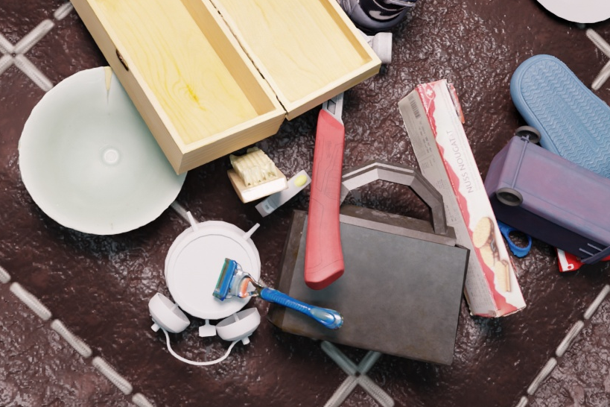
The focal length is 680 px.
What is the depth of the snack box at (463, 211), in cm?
79.5
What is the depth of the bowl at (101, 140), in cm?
73.5
